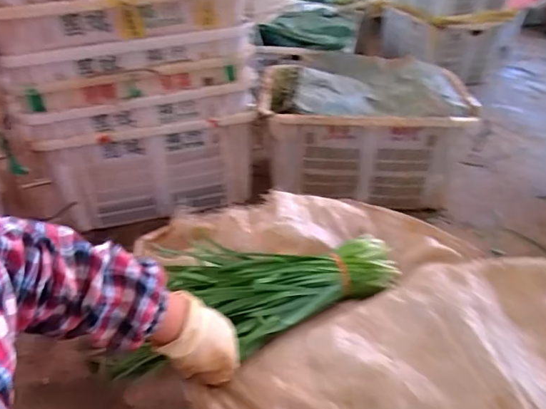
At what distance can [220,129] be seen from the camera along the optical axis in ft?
4.174

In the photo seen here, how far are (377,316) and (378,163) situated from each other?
761mm

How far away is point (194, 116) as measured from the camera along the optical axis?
1230 millimetres

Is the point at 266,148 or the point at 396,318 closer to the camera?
the point at 396,318

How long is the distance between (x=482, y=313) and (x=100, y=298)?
0.470 meters

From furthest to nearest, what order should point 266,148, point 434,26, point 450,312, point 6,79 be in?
point 434,26
point 266,148
point 6,79
point 450,312

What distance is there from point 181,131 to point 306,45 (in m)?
0.782

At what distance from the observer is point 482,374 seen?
51.5 centimetres

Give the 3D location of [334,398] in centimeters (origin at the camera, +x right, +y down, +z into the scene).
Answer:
(7.1, 22.6, 51.6)

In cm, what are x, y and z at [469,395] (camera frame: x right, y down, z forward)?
(22.3, 21.6, 50.3)

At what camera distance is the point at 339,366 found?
1.803ft

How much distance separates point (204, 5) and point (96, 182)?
555mm

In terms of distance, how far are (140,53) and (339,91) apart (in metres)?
0.603

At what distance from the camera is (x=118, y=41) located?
1.075 meters

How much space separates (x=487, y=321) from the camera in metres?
0.578

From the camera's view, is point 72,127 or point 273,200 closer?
point 273,200

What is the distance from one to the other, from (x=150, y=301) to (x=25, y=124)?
35.20 inches

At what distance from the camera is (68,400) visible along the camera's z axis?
35.97 inches

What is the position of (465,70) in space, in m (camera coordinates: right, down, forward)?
(0.901, -0.629, 2.093)

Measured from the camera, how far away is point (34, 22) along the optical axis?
0.997 metres

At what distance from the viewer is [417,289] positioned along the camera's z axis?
646mm

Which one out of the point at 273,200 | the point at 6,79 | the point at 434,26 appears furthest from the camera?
the point at 434,26
